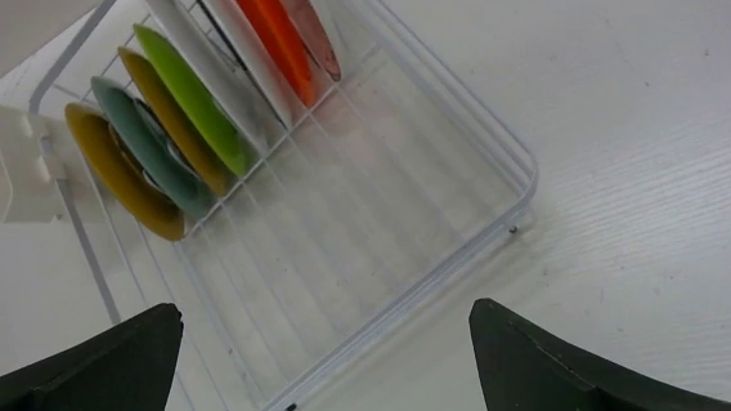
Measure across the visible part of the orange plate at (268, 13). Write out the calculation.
True size ~ 2.4 cm
Endpoints: (252, 24), (281, 5)
Apparent size = sqrt((281 - 252)**2 + (24 - 5)**2) = 35 px
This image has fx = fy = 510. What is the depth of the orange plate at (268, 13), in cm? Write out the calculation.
Depth = focal length * true size / apparent size = 510 * 2.4 / 35 = 35.0 cm
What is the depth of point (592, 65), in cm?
36.0
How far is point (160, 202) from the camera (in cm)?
42.9
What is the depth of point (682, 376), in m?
0.308
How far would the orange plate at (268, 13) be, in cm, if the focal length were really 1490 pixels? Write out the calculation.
Depth = focal length * true size / apparent size = 1490 * 2.4 / 35 = 102.2 cm
